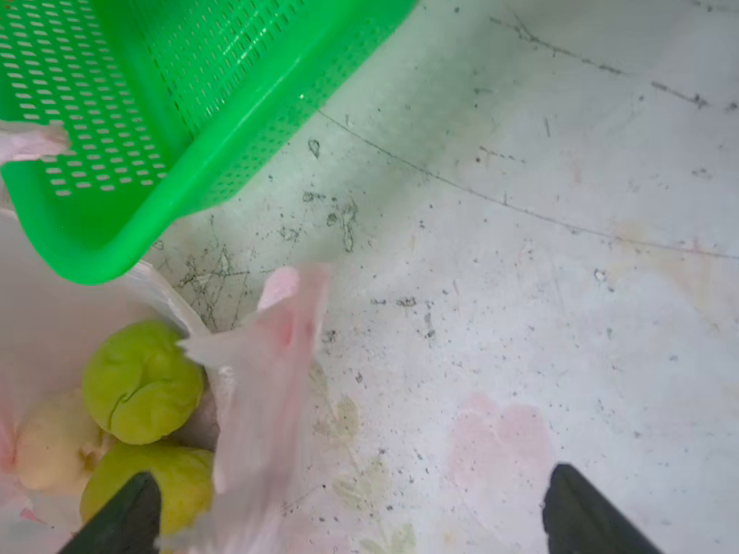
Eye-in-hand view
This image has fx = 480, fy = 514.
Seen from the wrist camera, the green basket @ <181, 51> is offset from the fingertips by 4 inches left.
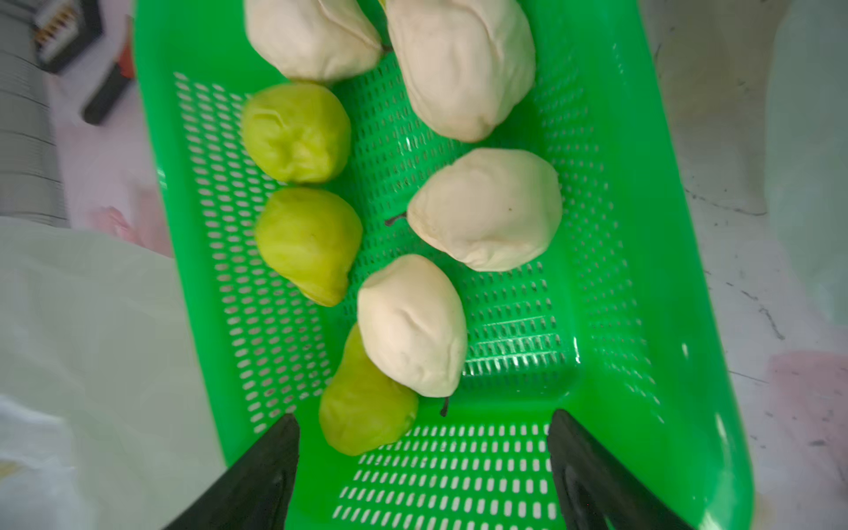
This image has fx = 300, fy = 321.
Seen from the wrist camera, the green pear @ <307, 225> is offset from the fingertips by 3 inches left.
